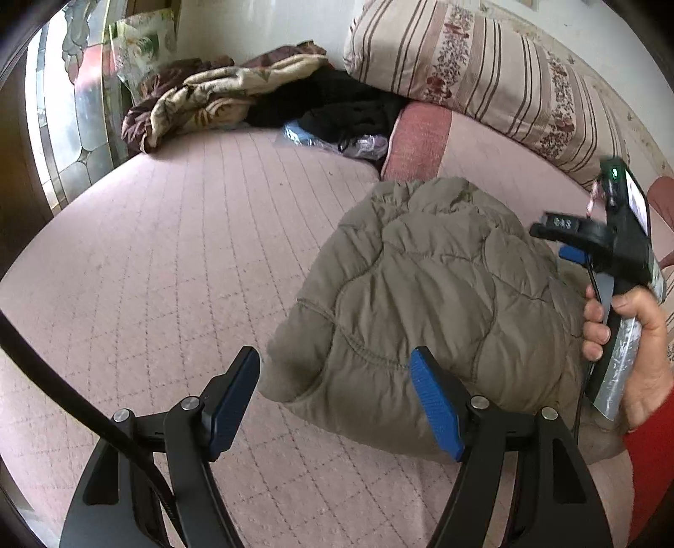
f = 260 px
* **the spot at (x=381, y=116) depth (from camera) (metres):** 0.510
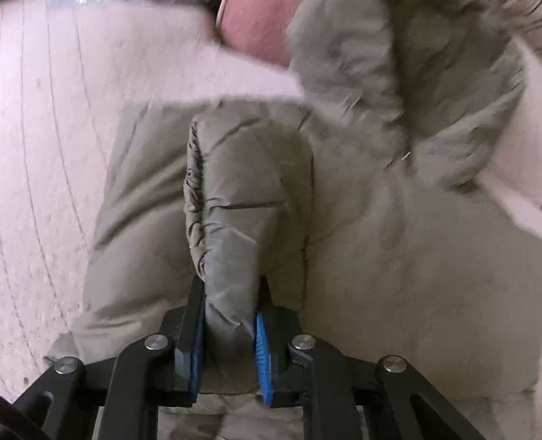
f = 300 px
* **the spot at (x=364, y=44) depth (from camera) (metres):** 0.222
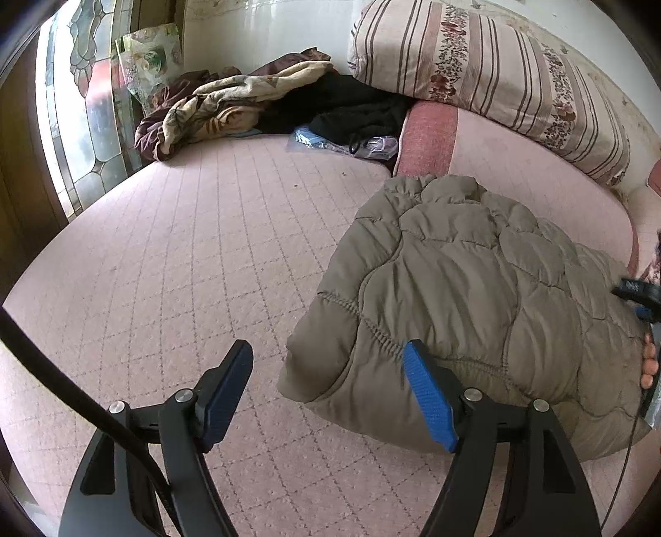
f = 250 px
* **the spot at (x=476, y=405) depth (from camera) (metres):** 0.063
